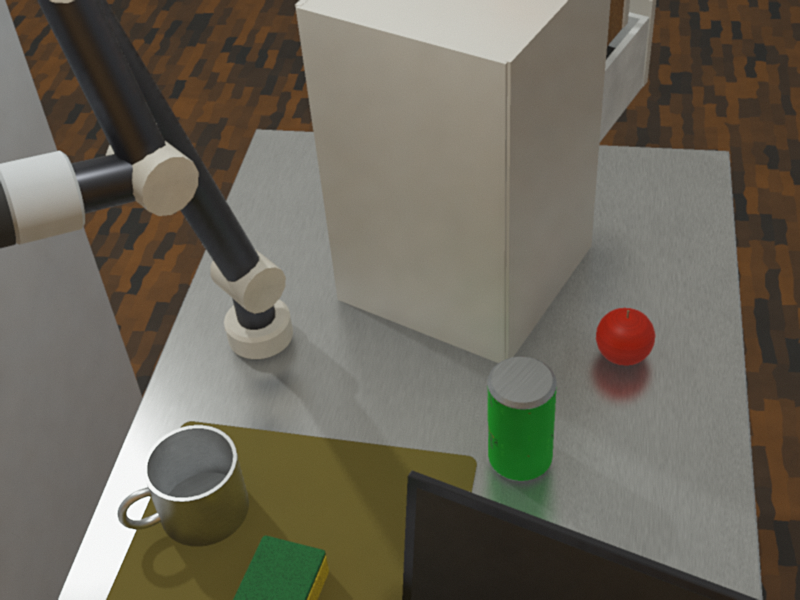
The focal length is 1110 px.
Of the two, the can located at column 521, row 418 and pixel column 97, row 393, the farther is pixel column 97, row 393.
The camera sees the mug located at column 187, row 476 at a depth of 115 centimetres.
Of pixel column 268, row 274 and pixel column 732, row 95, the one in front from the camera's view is pixel column 268, row 274.
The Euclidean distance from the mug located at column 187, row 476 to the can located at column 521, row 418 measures 35 centimetres.
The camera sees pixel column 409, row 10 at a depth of 104 centimetres.
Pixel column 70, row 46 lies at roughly 90 centimetres from the camera.
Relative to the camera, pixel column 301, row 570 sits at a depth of 103 centimetres.
